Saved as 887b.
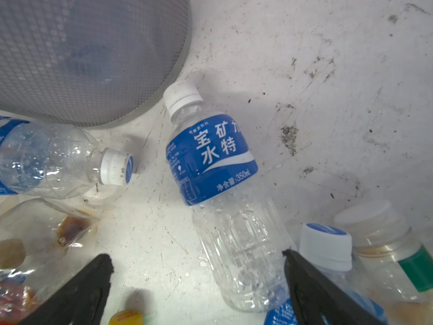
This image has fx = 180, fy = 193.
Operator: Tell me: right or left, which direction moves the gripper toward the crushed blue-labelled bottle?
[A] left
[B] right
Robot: [A]
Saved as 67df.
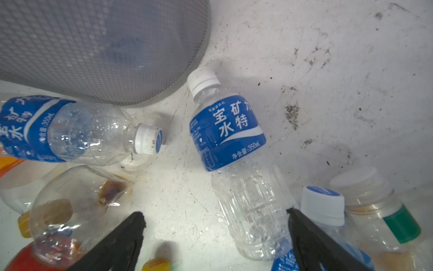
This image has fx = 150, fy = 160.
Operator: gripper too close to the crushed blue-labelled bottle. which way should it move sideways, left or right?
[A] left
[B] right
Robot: [B]
